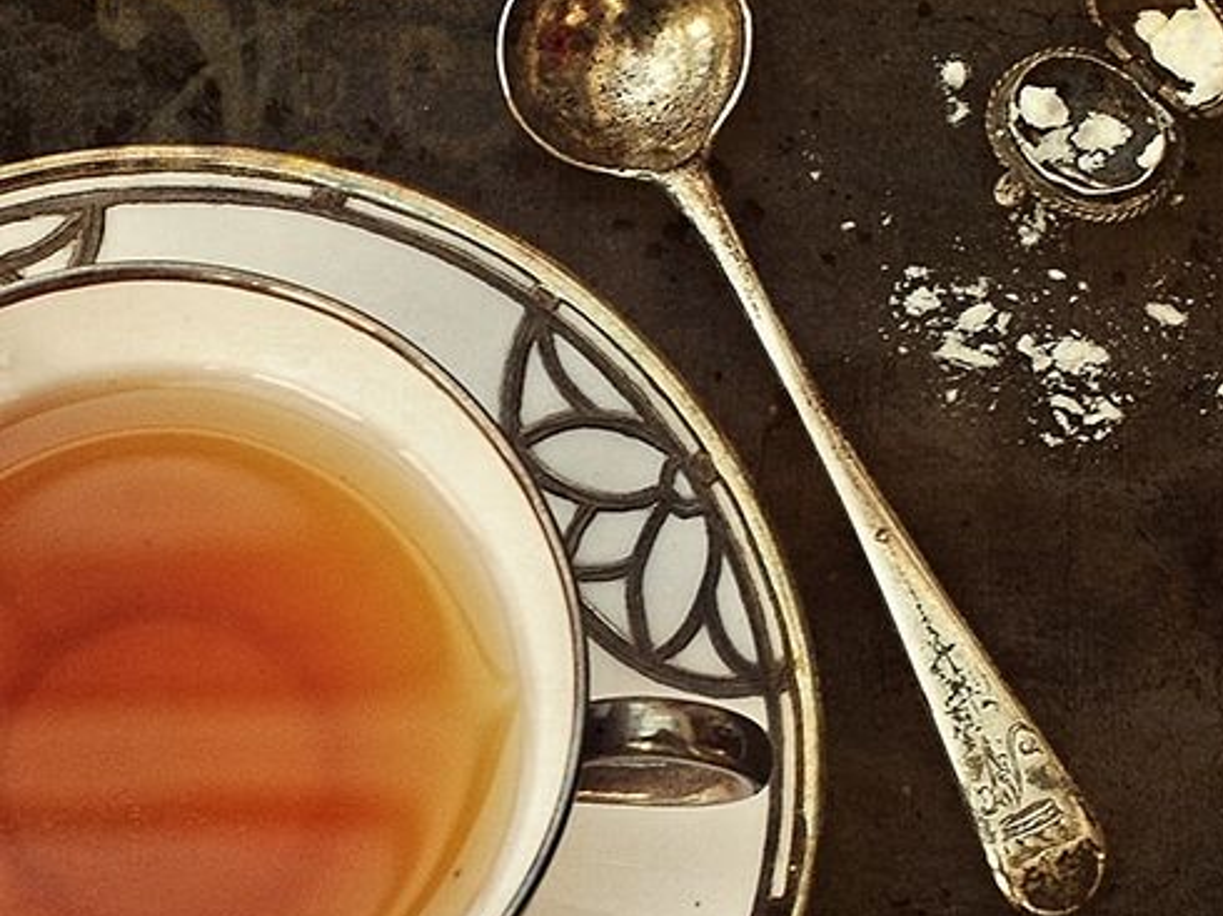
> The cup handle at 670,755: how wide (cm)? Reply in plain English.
About 1.0 centimeters, judging by the image.
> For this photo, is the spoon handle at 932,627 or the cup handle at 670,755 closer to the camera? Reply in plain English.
The closer one is the cup handle.
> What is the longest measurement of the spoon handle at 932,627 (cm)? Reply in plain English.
Around 9.7 centimeters long.
